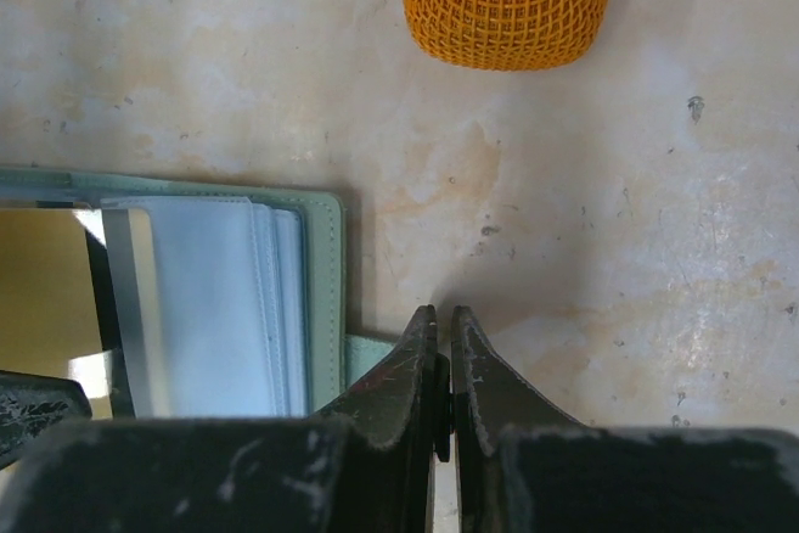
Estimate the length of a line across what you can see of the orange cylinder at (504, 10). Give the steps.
True size ≈ 4.0 cm
Edges: (404, 10), (605, 10)
Size in pixels = 605 - 404 = 201 px
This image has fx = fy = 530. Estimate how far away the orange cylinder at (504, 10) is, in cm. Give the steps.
Distance = focal length × true size / size in pixels = 530 × 4.0 / 201 = 10.5 cm
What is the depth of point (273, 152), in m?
0.155
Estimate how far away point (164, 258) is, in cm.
16.1
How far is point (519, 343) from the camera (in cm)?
14.9
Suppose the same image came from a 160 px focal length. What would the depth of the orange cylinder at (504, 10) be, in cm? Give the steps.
Distance = focal length × true size / size in pixels = 160 × 4.0 / 201 = 3.2 cm
